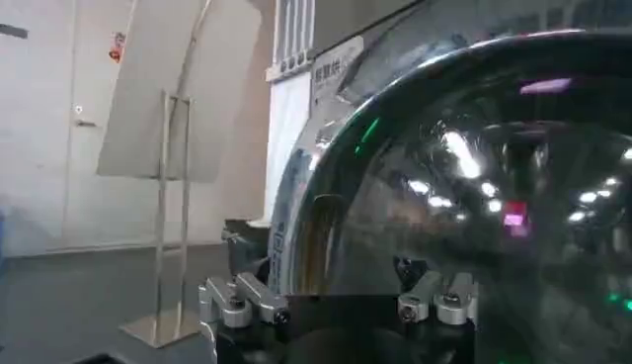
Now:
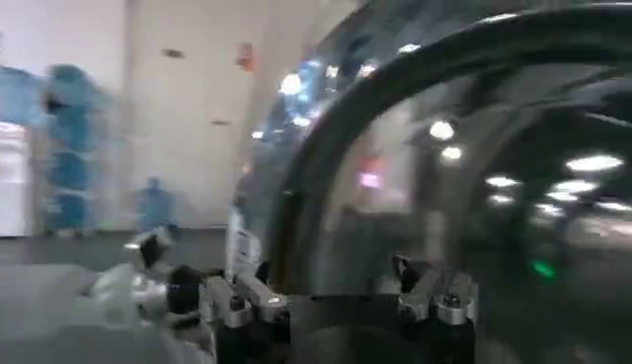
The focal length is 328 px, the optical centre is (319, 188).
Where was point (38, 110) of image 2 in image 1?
out of view
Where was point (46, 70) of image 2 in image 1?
out of view
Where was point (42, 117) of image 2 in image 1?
out of view
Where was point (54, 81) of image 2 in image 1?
out of view
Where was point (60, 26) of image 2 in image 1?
out of view
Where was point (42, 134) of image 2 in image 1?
out of view
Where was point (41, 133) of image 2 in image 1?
out of view
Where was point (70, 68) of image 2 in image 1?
out of view
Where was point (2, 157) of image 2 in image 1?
out of view
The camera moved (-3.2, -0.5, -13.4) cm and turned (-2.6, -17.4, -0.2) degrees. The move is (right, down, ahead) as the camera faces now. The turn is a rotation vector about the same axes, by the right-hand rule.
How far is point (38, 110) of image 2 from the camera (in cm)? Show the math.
In image 1: out of view, so can't triangulate
Depth by eye: about 199.8 cm
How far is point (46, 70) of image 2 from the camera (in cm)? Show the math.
In image 1: out of view, so can't triangulate
Depth by eye: about 204.4 cm
